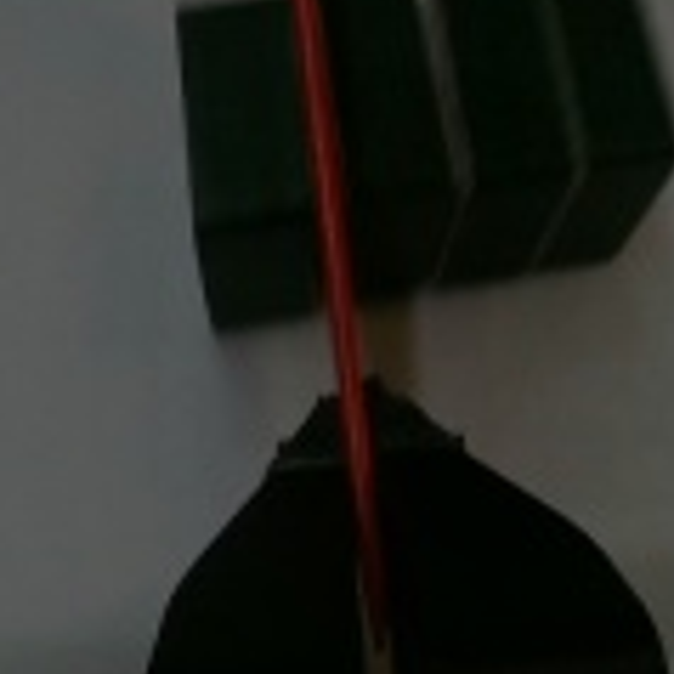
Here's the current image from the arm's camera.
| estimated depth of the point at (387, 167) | 5 inches |
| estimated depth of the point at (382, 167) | 5 inches |
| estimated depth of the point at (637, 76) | 6 inches |
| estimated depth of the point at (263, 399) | 6 inches |
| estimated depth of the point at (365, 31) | 6 inches |
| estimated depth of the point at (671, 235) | 7 inches |
